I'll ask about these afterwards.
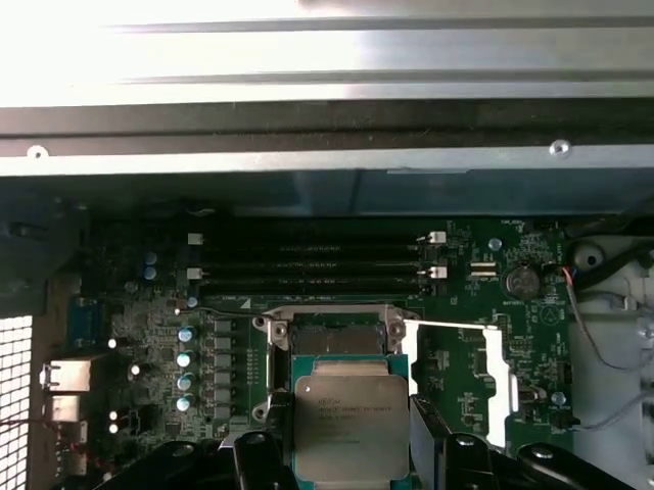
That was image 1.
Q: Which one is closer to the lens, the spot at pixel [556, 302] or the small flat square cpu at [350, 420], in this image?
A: the small flat square cpu at [350, 420]
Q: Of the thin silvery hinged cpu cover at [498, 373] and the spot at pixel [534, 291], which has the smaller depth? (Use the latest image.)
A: the thin silvery hinged cpu cover at [498, 373]
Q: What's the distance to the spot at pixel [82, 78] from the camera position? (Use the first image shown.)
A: 28.7 cm
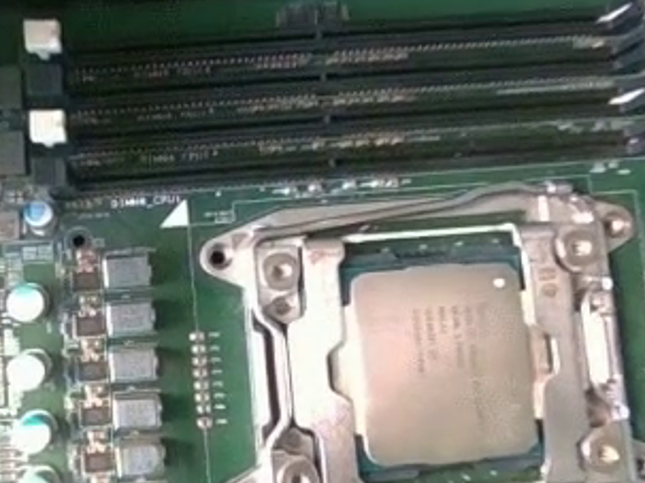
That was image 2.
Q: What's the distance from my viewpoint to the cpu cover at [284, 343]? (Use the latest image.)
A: 19.1 cm
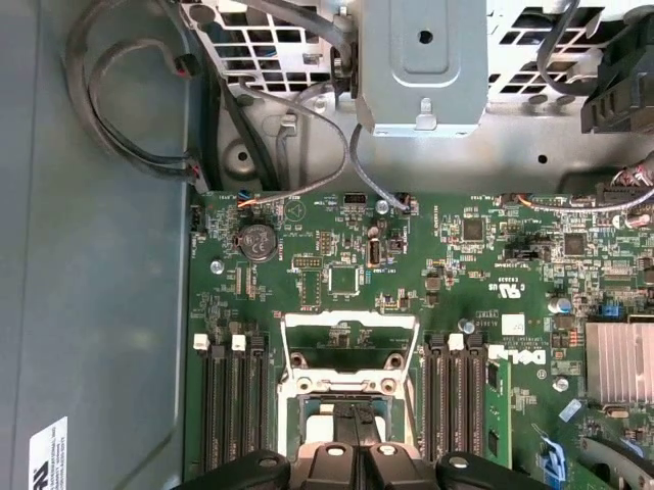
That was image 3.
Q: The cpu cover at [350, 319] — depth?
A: 22.7 cm
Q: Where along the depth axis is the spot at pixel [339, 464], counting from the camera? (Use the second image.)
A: 18.9 cm
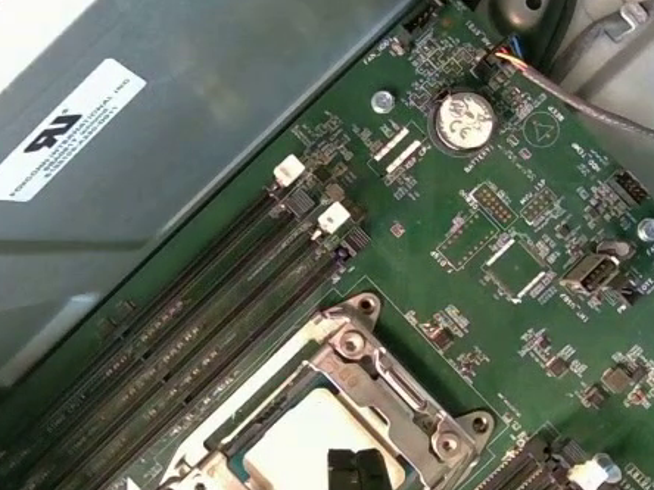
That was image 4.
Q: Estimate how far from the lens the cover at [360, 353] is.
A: 19.3 cm
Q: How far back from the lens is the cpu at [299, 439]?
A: 19.1 cm
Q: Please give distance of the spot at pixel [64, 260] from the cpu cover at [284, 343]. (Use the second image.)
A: 5.4 cm
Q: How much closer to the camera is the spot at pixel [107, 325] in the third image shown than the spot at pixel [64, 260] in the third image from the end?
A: 3.5 cm
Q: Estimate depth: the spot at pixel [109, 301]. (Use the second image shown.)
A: 18.4 cm
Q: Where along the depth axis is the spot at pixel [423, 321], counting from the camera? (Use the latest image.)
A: 20.0 cm
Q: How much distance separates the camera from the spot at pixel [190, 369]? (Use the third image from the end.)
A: 19.2 cm
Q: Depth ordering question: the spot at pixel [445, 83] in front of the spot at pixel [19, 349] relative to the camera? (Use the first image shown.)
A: no
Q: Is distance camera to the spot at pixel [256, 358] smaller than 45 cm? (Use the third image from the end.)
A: yes
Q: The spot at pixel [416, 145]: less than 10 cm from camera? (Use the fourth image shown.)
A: no
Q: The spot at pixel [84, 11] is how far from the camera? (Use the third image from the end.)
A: 19.5 cm
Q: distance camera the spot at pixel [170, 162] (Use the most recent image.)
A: 14.4 cm
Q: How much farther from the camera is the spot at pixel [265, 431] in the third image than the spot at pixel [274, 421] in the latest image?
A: 3.2 cm
